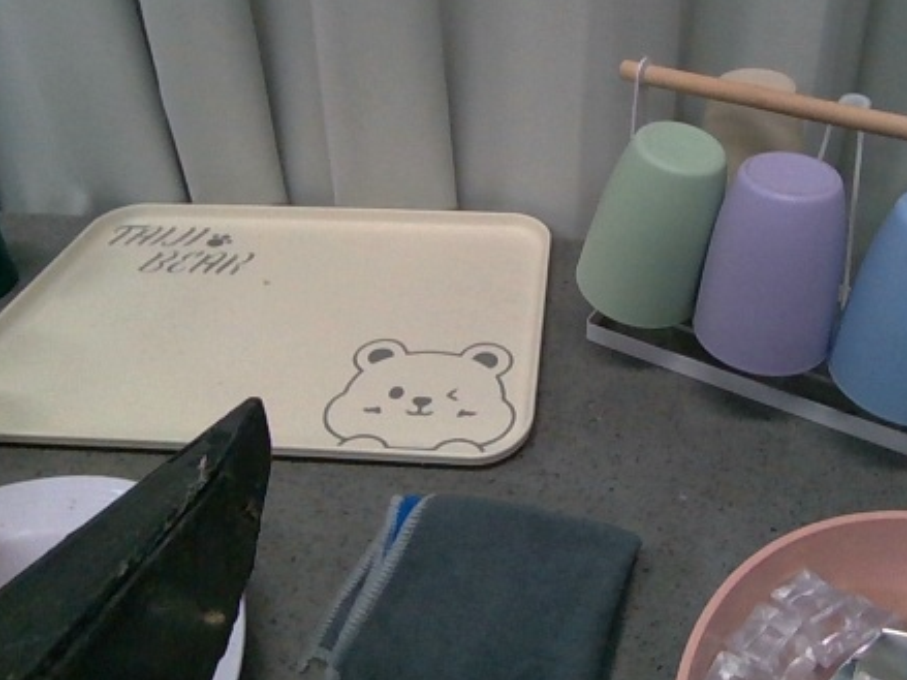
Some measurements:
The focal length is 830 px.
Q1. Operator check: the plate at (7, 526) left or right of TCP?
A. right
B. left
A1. B.

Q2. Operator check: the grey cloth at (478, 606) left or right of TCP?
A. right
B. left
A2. B.

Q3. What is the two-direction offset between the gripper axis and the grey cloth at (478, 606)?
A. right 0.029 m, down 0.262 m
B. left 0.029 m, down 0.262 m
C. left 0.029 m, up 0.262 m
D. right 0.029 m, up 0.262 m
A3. B.

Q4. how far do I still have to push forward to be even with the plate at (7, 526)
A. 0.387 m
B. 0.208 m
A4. B.

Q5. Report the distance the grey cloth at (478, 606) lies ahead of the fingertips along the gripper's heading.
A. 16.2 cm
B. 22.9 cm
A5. A.

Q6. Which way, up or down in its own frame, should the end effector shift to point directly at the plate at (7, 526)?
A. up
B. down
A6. B.

